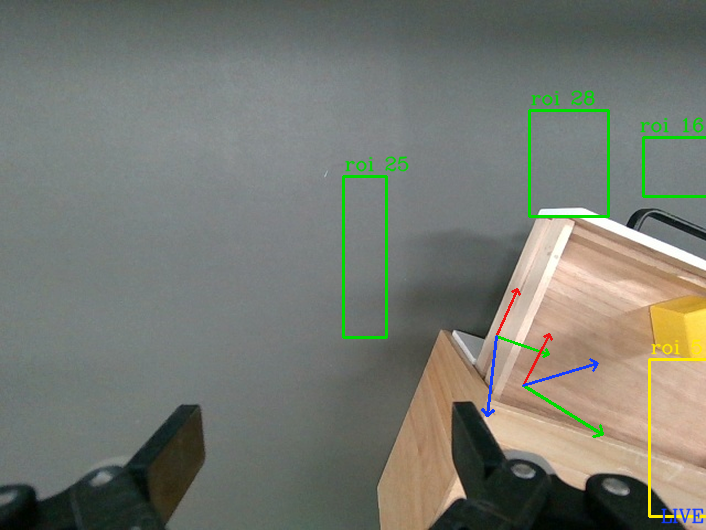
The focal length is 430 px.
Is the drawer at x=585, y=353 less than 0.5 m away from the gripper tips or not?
yes
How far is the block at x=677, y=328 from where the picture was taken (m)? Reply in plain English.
The block at x=677, y=328 sits about 0.426 m away.
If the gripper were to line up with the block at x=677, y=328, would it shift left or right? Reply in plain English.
For the block at x=677, y=328, it's right.
